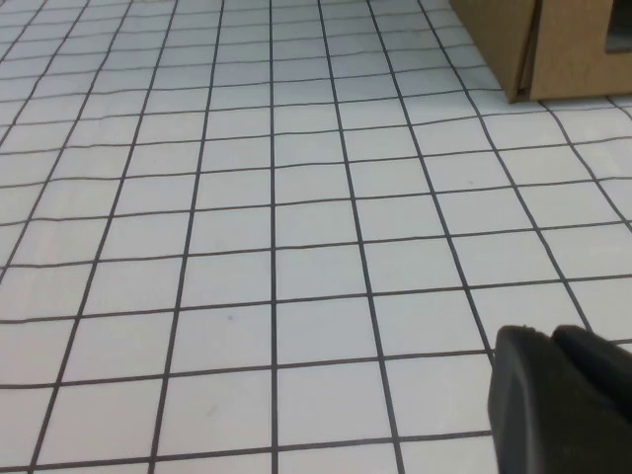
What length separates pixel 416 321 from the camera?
27.9cm

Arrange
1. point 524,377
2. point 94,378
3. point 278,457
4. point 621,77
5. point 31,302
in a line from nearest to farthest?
point 524,377 < point 278,457 < point 94,378 < point 31,302 < point 621,77

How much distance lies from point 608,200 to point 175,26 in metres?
0.401

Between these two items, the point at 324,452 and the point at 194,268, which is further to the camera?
the point at 194,268

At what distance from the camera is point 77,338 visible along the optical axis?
281 mm

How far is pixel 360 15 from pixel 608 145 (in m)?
0.267

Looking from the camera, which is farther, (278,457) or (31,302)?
(31,302)

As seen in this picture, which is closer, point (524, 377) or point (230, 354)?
point (524, 377)

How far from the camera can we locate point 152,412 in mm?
249

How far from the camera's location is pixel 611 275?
0.295 metres

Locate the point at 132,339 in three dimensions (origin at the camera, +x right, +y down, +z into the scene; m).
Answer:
(-0.082, 0.044, 0.279)

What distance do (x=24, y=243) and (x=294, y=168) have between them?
161 millimetres

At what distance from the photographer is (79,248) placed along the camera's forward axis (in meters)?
0.328

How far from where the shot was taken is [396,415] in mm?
243

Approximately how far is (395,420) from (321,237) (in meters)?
0.116

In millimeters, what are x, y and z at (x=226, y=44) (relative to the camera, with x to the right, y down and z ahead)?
(-71, -172, 517)

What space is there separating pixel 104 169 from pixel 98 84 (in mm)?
122

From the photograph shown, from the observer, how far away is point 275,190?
36.0 centimetres

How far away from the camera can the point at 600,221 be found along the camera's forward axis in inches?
12.81

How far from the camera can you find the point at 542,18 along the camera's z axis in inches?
14.76

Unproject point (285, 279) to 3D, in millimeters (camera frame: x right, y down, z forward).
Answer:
(-12, 18, 303)

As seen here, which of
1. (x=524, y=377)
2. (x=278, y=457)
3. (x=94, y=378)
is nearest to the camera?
(x=524, y=377)

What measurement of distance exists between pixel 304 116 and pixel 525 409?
35.8 centimetres
